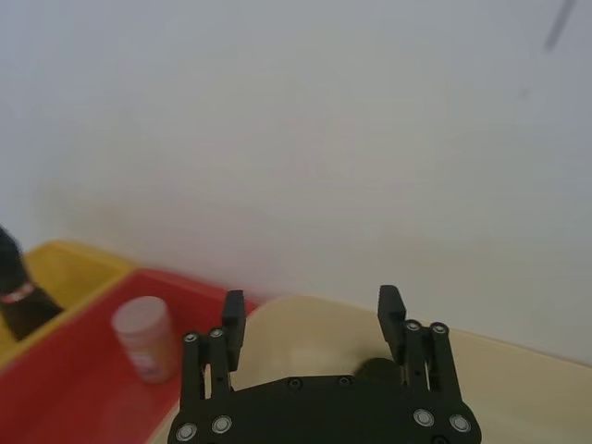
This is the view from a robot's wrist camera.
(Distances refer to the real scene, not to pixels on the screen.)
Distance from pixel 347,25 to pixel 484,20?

Roughly 0.080 metres

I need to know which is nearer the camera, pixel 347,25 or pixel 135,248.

Pixel 347,25

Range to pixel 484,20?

Roughly 0.201 metres

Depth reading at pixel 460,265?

Roughly 0.287 metres

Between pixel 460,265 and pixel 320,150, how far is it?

Roughly 0.144 metres

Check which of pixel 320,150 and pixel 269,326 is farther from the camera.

Pixel 269,326

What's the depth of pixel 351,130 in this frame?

Roughly 0.269 metres

